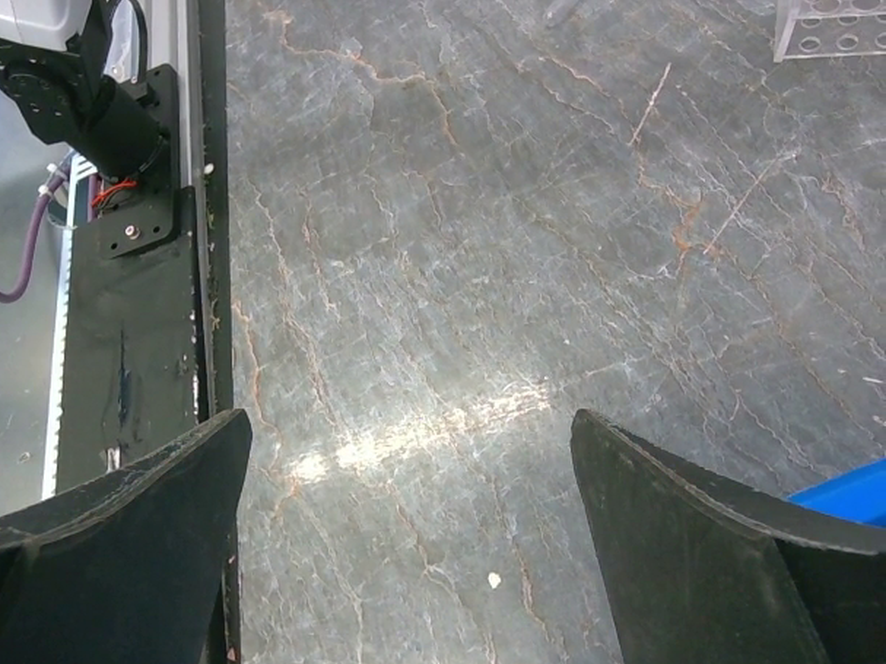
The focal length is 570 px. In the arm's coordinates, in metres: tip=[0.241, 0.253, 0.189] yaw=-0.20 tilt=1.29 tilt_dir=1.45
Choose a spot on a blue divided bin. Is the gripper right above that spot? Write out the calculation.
Blue divided bin: pixel (851, 496)
Going straight down, the gripper lands at: (500, 513)
Gap right in the image ~ 0.131 m
Gap up in the image ~ -0.011 m, after correcting for the viewing angle (in raw pixels, the point is above the landing spot)
Image right, in the arm's axes = (cos(yaw), sin(yaw)) = (cos(-0.20), sin(-0.20)) = (0.980, -0.199)
Image up, in the arm's axes = (-sin(yaw), cos(yaw)) = (0.199, 0.980)
Move = gap right * image right + gap up * image up = 0.131 * (0.980, -0.199) + (-0.011) * (0.199, 0.980) = (0.126, -0.037) m
New position = tip + move = (0.241, 0.253) + (0.126, -0.037) = (0.367, 0.216) m
Length of the move = sqrt(0.126**2 + (-0.037)**2) = 0.131 m
Lined up (within 0.02 m)? 0.131 >= 0.02, so no
